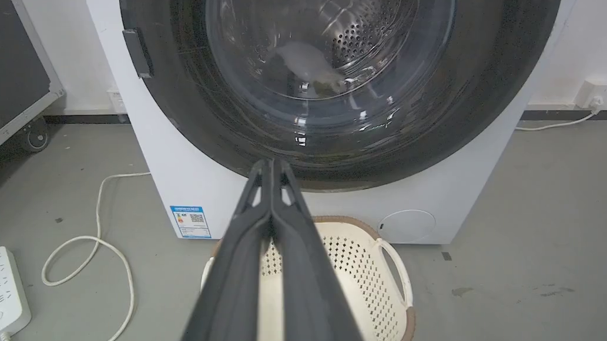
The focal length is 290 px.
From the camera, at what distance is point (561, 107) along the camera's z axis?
104.5 centimetres

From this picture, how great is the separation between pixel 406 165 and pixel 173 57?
36.4cm

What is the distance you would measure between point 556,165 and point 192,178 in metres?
1.035

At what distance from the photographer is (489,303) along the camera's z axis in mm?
600

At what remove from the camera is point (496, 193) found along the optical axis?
2.691 ft

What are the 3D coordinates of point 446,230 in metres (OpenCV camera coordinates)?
(0.294, 0.125, 0.629)

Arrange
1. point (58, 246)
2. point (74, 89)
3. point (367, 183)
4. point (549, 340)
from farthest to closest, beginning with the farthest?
1. point (74, 89)
2. point (58, 246)
3. point (549, 340)
4. point (367, 183)

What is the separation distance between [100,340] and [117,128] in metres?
0.813

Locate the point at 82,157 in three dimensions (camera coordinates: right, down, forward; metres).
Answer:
(-0.776, -0.044, 0.928)

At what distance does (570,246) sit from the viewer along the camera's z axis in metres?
0.695

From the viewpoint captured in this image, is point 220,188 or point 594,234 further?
point 594,234

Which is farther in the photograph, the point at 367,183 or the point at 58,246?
the point at 58,246

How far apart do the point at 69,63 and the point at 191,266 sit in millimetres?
892

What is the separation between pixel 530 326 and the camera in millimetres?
567

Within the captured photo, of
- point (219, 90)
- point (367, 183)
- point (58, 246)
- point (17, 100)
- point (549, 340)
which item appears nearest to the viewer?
point (219, 90)

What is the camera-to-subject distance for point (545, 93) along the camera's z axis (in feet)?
3.339

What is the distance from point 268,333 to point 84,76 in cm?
107.4

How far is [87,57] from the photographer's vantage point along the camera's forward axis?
909 millimetres

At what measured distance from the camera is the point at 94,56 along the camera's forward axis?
35.79 inches

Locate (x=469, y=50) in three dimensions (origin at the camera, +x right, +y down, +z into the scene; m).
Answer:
(0.195, -0.141, 0.342)

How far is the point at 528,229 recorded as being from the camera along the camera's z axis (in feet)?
2.406

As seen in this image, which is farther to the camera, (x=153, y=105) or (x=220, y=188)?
(x=220, y=188)

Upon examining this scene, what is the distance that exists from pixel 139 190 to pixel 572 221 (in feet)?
3.770
